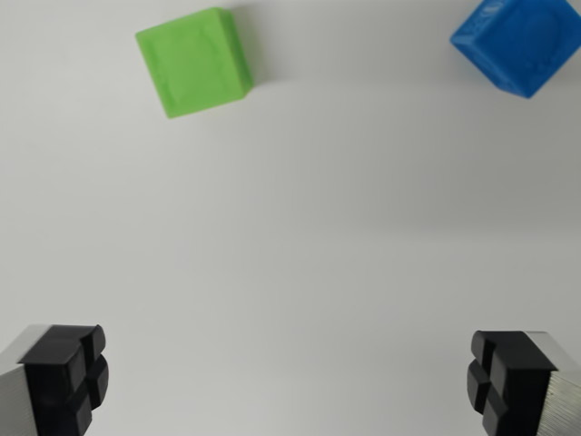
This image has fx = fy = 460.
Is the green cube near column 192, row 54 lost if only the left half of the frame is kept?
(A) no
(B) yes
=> (A) no
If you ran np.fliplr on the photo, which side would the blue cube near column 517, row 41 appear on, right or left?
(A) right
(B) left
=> (B) left
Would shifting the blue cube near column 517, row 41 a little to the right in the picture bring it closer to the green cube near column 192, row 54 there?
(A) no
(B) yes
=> (A) no
